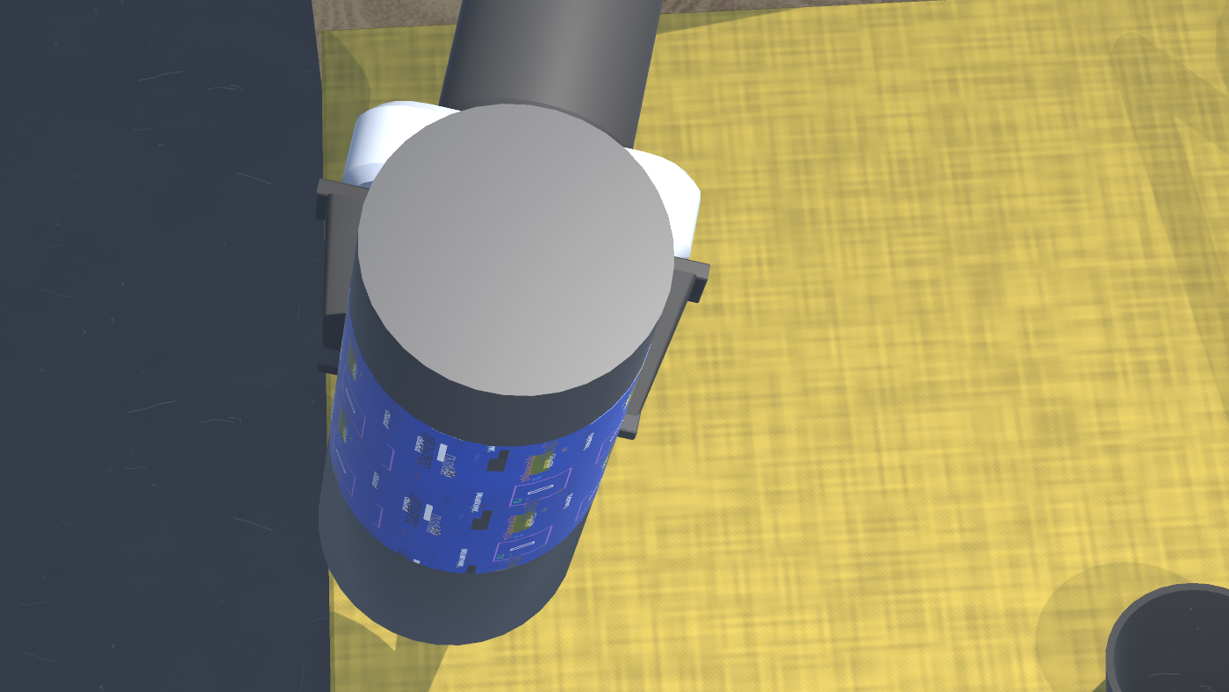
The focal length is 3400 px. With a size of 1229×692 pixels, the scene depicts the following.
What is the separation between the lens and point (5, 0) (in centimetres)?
250.6

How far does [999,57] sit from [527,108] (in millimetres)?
601

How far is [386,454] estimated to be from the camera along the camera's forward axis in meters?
0.999

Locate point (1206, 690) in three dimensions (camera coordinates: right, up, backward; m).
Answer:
(0.228, -0.133, -1.308)

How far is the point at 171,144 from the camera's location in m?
2.428

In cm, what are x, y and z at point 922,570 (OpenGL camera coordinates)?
(12.4, -9.0, -136.7)

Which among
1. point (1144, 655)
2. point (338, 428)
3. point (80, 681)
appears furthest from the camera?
point (80, 681)

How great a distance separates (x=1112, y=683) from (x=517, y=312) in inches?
15.70

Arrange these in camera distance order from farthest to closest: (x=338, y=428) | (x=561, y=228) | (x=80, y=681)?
(x=80, y=681) → (x=338, y=428) → (x=561, y=228)

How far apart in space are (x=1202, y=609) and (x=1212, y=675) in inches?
1.48

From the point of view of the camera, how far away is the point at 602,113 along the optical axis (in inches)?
43.41

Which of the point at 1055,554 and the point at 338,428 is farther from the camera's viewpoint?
the point at 1055,554

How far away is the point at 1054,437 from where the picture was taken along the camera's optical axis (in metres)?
1.403

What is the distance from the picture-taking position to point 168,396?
2.304 m

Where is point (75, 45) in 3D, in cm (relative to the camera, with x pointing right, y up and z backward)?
(-39.3, 21.9, -248.1)

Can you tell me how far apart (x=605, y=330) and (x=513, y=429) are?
0.132 ft

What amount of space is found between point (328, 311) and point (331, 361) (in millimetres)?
16

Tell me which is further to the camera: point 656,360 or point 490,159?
point 656,360

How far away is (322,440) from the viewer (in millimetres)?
2283

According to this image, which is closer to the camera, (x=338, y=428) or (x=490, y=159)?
(x=490, y=159)

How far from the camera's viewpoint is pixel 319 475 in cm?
226.7

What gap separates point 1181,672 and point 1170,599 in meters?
0.047

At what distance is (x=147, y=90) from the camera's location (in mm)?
2456
